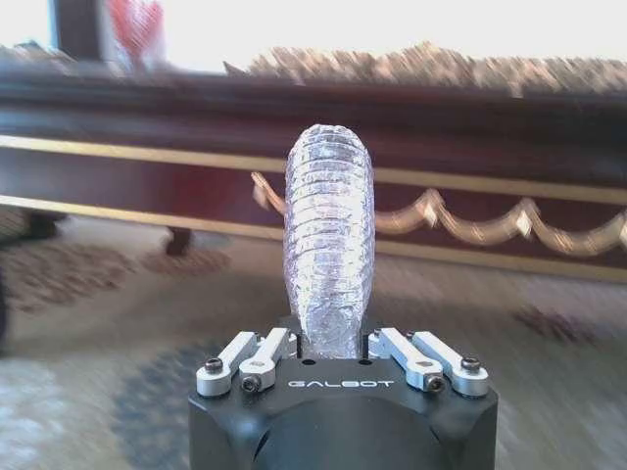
**Question:** Which lies at the greater depth: pixel <485, 147> or pixel <98, 211>?
**Answer:** pixel <98, 211>

**Question:** Give me the range from the camera to pixel <505, 146>. Measure in mm. Digits only.
**Answer:** 451

**Question:** What is the depth value of pixel <561, 168> (mm)? Digits only.
**Answer:** 443

**Question:** Could you estimate how far pixel <442, 149> is from the camera (mm)? Digits only.
**Answer:** 468

**Question:** please estimate depth for pixel <540, 216>
Measure in mm. Digits only.
**Answer:** 464

**Question:** How far is pixel <540, 216> to pixel <505, 146> (mm)? Digits only.
**Answer:** 98

**Question:** Estimate the distance between the camera and pixel <225, 132>. Measure in mm. Digits only.
**Answer:** 507

